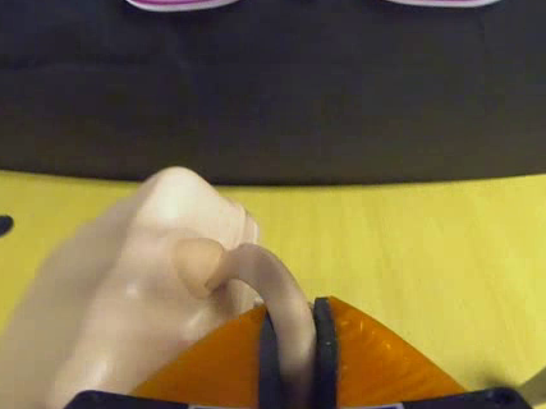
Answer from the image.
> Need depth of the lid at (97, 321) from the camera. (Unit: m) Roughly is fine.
0.13 metres
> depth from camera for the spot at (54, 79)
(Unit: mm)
376 millimetres
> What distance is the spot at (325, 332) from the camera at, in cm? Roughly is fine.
12 centimetres
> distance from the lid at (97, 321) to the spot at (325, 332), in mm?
76 millimetres
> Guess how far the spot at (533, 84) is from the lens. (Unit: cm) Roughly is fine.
35 centimetres
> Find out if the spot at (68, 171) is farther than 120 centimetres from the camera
no
